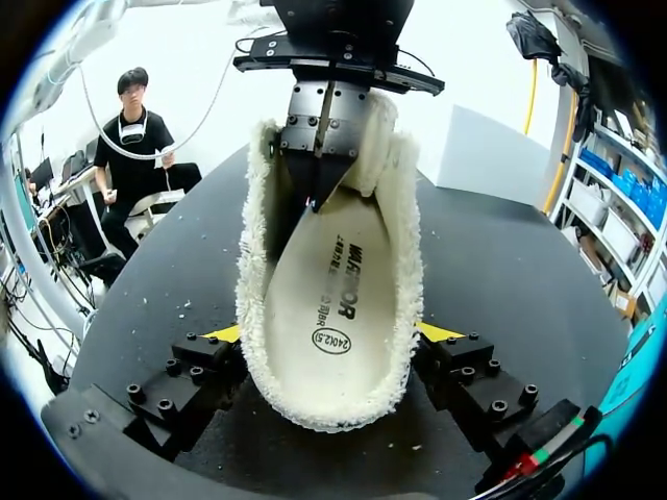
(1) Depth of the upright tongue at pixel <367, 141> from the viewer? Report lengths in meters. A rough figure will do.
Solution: around 0.12 m
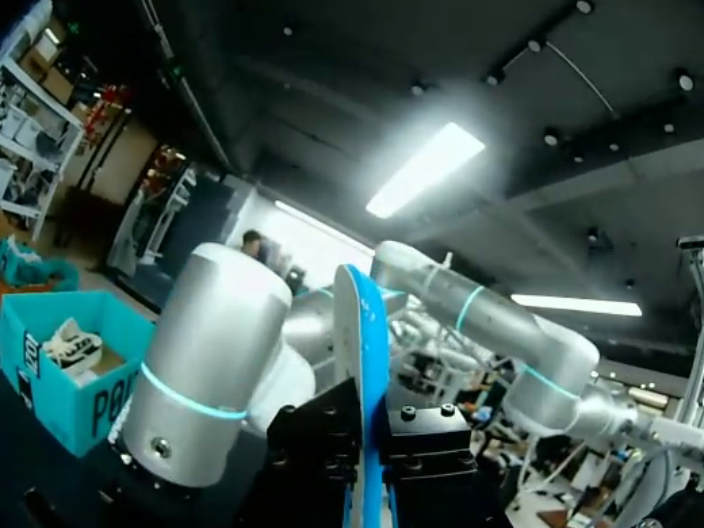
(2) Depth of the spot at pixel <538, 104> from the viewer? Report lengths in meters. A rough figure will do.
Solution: around 1.52 m
